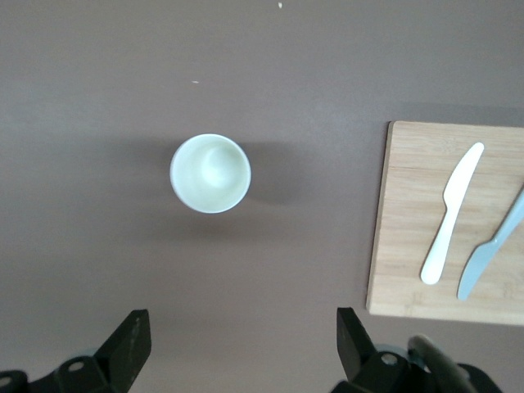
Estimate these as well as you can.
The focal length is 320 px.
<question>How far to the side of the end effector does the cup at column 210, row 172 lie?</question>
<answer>5.2 cm left</answer>
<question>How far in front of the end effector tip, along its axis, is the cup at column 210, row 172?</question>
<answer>22.5 cm</answer>
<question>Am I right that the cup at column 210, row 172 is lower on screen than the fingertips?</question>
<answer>no</answer>
